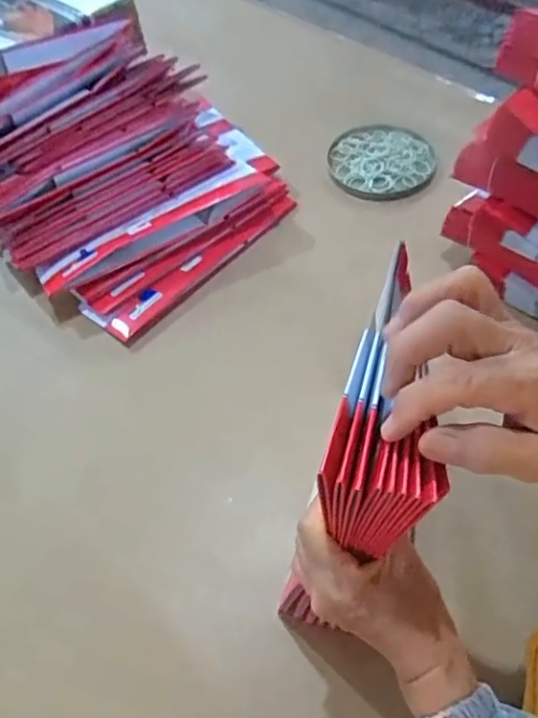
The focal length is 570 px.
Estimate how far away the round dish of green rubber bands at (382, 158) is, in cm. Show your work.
Endpoints: (327, 161), (437, 161)
True size ≈ 17.7 cm
Size in pixels = 437 - 327 = 110 px
Depth = focal length · true size / size in pixels = 570 · 17.7 / 110 = 91.7 cm
